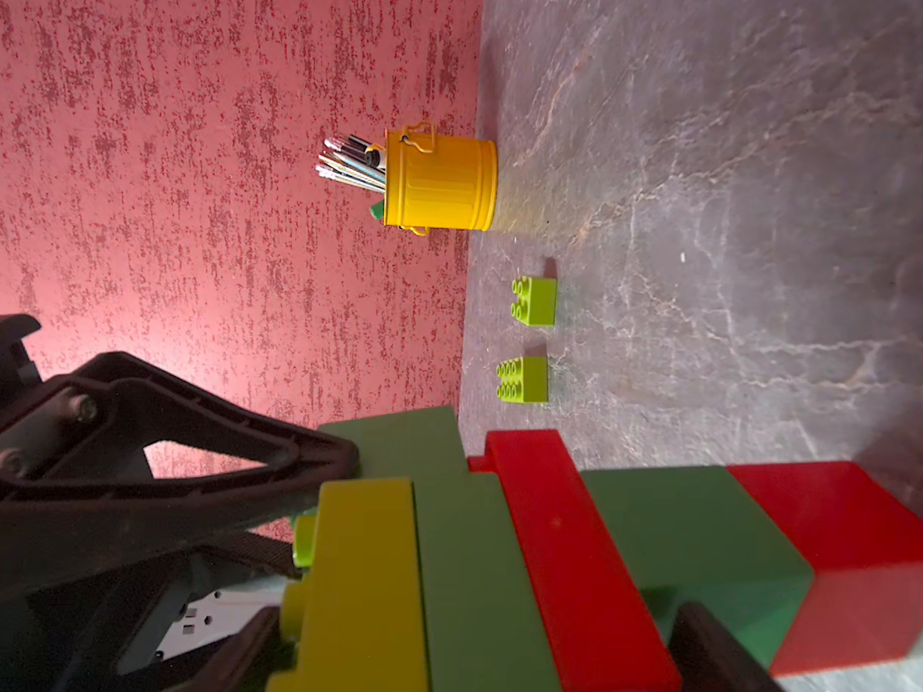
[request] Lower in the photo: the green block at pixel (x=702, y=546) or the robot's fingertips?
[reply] the robot's fingertips
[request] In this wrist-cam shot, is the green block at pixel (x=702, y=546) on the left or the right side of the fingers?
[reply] right
